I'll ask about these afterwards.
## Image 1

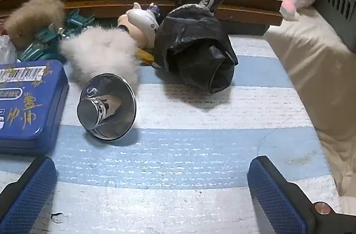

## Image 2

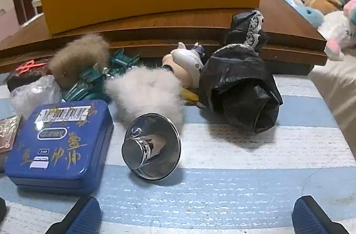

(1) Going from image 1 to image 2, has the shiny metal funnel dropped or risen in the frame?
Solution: Dropped.
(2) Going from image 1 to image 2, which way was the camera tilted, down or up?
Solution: Up.
